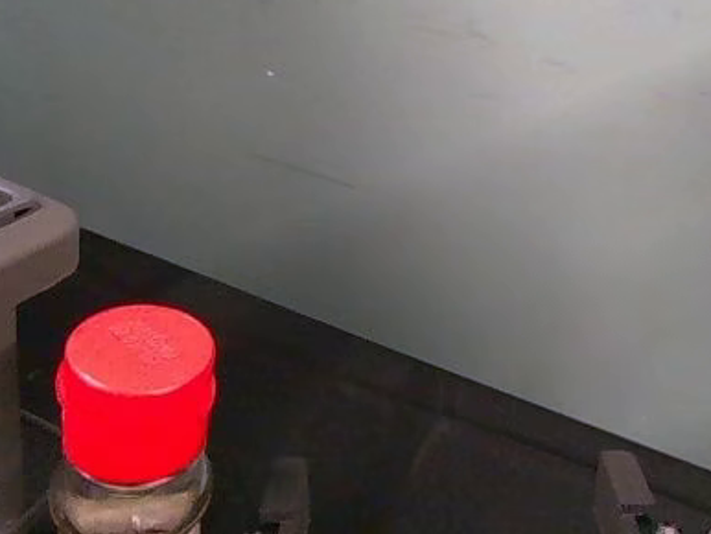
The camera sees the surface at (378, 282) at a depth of 779 millimetres.
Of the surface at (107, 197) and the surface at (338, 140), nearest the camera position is the surface at (338, 140).
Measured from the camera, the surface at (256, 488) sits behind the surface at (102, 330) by 186 millimetres.
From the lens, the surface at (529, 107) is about 635 millimetres away.
